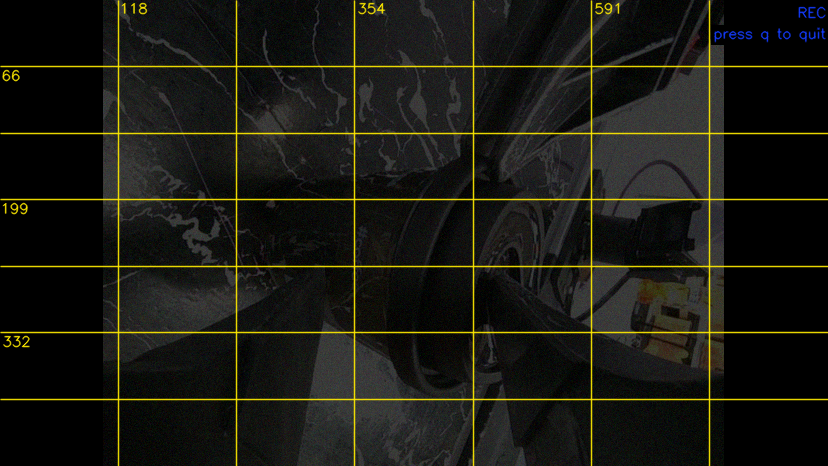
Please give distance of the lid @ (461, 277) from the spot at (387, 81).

approximately 160mm

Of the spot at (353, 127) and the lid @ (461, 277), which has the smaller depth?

the lid @ (461, 277)

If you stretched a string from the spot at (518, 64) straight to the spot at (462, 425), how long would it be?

approximately 339mm

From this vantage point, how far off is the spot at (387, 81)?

approximately 243mm

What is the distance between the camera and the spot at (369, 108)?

approximately 234mm

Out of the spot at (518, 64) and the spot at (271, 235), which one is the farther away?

the spot at (271, 235)

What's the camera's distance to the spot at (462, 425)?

approximately 382mm

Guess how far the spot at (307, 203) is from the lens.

approximately 179mm

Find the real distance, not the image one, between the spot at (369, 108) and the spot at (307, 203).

approximately 82mm

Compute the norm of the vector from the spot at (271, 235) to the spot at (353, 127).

approximately 76mm

